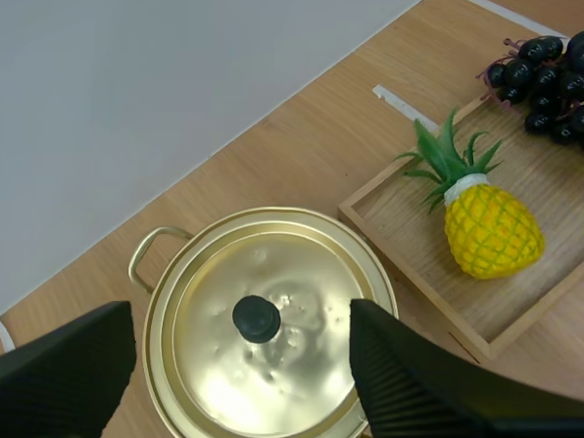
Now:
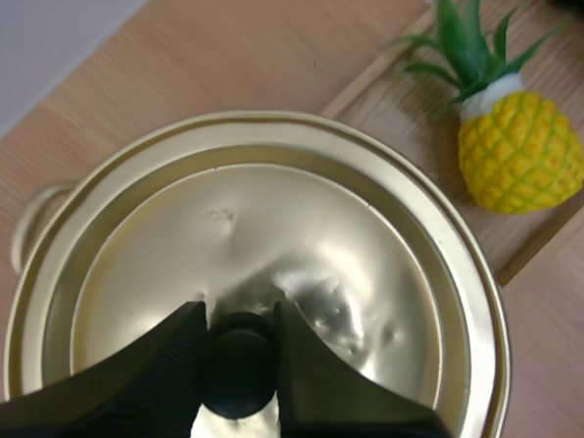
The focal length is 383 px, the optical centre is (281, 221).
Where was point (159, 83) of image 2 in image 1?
[238, 184]
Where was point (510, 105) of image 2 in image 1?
[471, 192]
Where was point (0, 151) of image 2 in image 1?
[131, 222]
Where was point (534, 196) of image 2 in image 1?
[495, 258]
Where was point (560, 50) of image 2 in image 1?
[538, 164]
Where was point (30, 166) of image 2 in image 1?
[147, 232]
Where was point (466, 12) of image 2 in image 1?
[442, 135]
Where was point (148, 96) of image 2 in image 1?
[229, 192]
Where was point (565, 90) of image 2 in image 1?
[545, 192]
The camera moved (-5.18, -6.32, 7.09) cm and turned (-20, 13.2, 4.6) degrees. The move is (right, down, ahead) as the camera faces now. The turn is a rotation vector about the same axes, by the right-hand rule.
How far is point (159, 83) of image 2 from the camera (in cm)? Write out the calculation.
Match in image 1: (238, 184)
Lens distortion: small
Without the rotation = (238, 184) rotated by (20, -13.2, -4.6) degrees = (125, 39)
Disparity in y = 39 - 83 = -44 px
Pixels from centre = 39 - 221 = -182 px
Depth = (focal length * move down - pixels from centre * move ahead) / disparity = (383 * (-6.32) - (-182) * 7.09) / (-44) = (-2420.56 - (-1290.38)) / (-44) = -1130.18 / (-44) = 25.7 cm
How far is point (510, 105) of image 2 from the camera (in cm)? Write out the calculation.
Match in image 1: (471, 192)
Lens distortion: small
Without the rotation = (471, 192) rotated by (20, -13.2, -4.6) degrees = (374, 44)
Disparity in x = 374 - 510 = -136 px
Pixels from centre = 374 - 281 = 93 px
Depth = (focal length * move right - pixels from centre * move ahead) / disparity = (383 * (-5.18) - 93 * 7.09) / (-136) = (-1983.94 - 659.37) / (-136) = -2643.31 / (-136) = 19.4 cm
